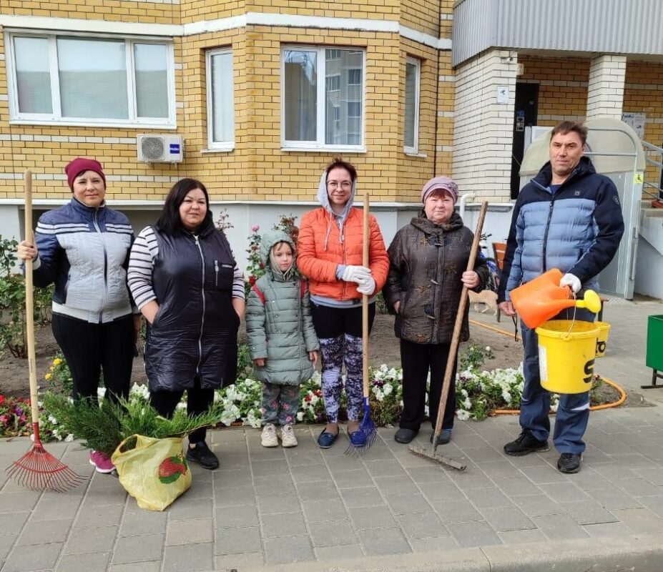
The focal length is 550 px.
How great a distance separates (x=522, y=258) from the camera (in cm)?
351

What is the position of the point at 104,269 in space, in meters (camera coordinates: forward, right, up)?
(3.14, -1.29, 0.09)

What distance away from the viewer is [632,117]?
10.9 m

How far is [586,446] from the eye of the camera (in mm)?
3846

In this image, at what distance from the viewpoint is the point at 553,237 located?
3.33 meters

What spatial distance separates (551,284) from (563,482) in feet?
4.03

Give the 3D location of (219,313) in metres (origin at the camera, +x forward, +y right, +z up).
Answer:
(3.21, -0.65, -0.16)

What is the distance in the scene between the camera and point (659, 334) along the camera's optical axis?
488cm

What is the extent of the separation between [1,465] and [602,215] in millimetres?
3956

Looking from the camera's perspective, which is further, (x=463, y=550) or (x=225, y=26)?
(x=225, y=26)

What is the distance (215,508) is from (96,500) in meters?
0.69

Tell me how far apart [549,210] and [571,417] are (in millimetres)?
1300

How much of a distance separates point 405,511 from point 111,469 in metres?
1.77

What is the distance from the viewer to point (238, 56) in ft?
27.4

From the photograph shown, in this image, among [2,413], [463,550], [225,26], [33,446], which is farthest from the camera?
[225,26]

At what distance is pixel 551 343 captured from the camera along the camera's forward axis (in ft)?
10.5

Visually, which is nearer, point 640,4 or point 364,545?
point 364,545

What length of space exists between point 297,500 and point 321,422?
3.67 feet

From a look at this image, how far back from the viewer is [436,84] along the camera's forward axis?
977cm

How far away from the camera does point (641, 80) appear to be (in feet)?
35.6

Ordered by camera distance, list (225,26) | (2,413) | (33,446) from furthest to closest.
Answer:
1. (225,26)
2. (2,413)
3. (33,446)

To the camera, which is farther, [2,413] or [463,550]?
[2,413]

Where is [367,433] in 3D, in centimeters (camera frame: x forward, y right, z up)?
(373, 24, -100)
